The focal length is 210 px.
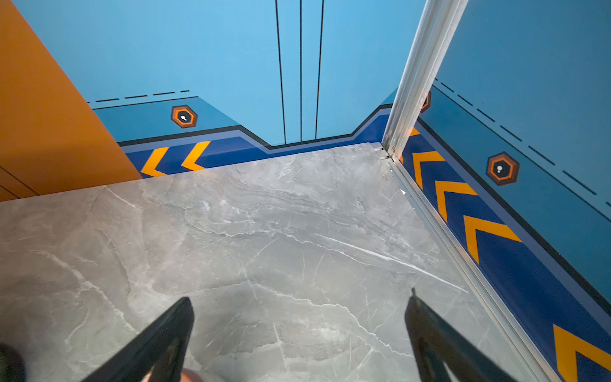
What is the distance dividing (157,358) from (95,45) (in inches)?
16.67

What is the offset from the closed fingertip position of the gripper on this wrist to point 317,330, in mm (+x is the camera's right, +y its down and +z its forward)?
(23, 124, 183)

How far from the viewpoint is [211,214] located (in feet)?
1.298

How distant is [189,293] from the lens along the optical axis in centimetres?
31.0

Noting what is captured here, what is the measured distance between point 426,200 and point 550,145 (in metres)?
0.226

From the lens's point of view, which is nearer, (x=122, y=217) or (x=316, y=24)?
(x=316, y=24)

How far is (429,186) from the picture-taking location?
454 mm

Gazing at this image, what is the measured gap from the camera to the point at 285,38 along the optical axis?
0.358 m

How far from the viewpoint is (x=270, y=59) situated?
37.6 centimetres

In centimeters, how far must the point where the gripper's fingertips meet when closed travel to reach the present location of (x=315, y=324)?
22.3

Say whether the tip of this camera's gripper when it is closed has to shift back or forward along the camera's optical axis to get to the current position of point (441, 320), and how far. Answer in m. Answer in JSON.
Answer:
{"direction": "back", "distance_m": 0.019}

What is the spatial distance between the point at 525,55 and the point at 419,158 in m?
0.231

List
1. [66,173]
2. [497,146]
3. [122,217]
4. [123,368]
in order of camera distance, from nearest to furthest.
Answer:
[123,368] < [497,146] < [122,217] < [66,173]

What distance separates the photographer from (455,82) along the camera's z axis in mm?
356

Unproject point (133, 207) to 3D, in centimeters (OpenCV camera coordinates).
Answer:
(-31.6, 3.7, 40.8)

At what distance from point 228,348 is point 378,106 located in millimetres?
503

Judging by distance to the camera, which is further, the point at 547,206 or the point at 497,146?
the point at 497,146

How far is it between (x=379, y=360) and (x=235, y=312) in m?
0.191

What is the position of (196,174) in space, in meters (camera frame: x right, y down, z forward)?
(-0.220, -0.023, 0.462)

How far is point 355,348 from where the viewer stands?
0.875ft

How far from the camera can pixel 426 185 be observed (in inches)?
18.14

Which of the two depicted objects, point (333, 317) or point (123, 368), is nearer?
point (123, 368)

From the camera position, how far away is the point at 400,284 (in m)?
0.315

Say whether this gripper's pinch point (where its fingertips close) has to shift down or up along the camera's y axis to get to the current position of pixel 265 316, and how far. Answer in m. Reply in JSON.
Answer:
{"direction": "down", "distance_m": 0.114}

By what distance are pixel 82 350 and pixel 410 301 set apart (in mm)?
394

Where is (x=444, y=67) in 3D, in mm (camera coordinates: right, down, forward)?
(254, -194, 373)

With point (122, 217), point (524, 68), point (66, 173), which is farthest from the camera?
point (66, 173)
